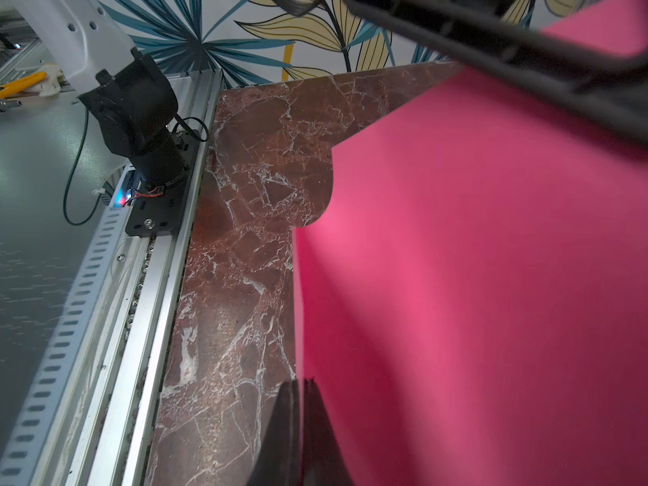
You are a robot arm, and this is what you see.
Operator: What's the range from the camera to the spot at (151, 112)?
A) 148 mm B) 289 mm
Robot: B
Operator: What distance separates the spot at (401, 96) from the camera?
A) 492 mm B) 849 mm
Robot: A
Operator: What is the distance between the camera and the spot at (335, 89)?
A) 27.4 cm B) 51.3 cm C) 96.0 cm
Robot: B
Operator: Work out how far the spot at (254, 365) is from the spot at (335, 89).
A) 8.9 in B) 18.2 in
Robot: B
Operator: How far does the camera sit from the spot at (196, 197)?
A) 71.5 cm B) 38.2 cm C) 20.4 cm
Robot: B
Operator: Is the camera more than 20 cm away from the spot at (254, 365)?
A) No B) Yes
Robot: B
